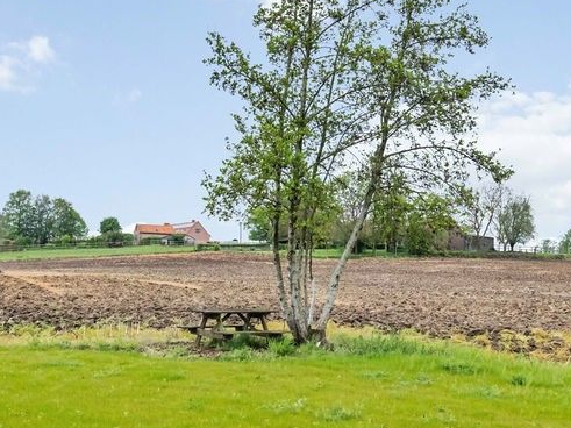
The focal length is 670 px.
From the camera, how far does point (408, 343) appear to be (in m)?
24.4

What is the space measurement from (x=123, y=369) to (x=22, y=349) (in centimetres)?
648

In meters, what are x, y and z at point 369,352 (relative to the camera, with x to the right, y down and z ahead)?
(2.94, 4.85, 23.13)

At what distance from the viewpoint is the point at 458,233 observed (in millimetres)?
26761

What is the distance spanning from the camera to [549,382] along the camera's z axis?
17.7 meters

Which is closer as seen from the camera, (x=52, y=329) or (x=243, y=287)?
(x=52, y=329)

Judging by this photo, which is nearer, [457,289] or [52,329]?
[52,329]

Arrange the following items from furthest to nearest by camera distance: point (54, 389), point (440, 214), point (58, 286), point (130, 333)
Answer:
point (58, 286) > point (130, 333) > point (440, 214) > point (54, 389)

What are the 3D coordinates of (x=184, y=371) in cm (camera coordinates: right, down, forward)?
(-292, 458, 1943)

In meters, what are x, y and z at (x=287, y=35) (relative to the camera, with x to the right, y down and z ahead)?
(0.11, -6.66, 24.99)

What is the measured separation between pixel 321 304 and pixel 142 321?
12.8 m

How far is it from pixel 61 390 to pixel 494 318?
1009 inches

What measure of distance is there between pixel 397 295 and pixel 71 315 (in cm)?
2440

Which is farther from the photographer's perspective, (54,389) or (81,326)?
(81,326)

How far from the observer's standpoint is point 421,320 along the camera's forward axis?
3483 cm

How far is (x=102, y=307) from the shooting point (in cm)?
3895

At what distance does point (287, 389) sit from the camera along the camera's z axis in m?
16.8

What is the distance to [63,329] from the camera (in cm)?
3067

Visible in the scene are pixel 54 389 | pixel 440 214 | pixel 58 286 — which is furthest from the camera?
pixel 58 286

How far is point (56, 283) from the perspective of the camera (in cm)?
5848

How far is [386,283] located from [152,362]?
45629 millimetres

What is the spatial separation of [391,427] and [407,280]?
56721 millimetres

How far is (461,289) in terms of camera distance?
57.3 metres
